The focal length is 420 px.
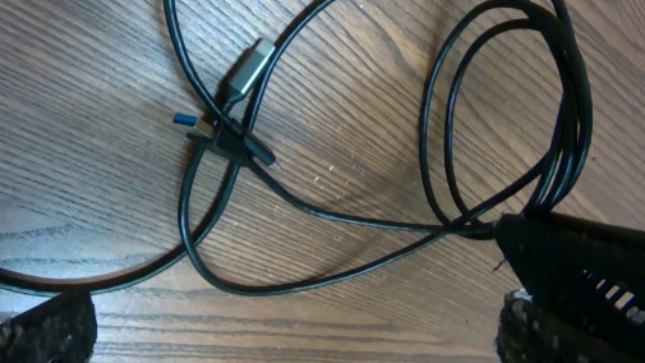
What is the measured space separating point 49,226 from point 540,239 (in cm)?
22.0

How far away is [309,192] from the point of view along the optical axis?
0.237 metres

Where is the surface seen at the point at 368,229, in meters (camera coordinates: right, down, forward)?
(0.029, 0.030, 0.268)

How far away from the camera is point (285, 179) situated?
0.743 feet

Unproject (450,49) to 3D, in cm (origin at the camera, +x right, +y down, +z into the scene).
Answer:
(7.5, -7.8, 24.4)

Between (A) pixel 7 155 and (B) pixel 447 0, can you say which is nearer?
(A) pixel 7 155

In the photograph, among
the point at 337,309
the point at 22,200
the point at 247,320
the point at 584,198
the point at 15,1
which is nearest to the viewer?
the point at 15,1

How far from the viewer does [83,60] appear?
0.534ft

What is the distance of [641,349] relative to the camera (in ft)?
0.514

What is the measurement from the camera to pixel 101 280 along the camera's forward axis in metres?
0.198

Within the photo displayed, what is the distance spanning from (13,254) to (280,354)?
0.164 m

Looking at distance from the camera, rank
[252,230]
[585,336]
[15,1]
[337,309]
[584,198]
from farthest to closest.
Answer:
[584,198], [337,309], [252,230], [15,1], [585,336]

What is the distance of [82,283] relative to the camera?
194 millimetres

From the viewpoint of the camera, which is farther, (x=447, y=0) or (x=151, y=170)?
(x=447, y=0)

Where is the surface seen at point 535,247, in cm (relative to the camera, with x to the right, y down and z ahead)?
(9.7, 3.0, 19.4)

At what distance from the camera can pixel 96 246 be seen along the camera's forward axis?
191 mm

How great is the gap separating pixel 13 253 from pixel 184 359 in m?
0.109

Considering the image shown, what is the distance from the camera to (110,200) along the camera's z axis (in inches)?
7.36

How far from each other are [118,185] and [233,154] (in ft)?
0.179

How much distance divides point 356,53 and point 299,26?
1.47 inches

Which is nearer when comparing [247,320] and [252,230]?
[252,230]

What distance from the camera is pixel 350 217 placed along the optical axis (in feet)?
0.834

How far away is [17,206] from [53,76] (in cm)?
5.8
